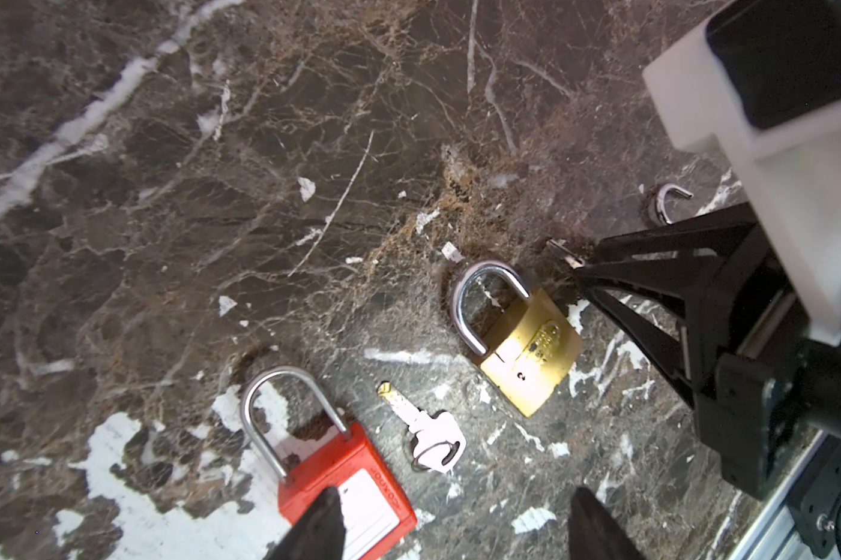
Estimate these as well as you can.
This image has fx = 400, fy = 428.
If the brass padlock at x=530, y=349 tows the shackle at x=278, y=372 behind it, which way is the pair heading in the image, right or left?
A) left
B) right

B)

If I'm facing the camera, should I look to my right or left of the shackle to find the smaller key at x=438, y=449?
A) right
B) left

B)

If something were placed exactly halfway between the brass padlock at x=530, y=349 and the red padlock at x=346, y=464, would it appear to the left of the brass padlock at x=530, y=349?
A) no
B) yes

B)

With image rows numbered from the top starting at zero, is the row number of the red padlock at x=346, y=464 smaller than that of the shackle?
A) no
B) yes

A)

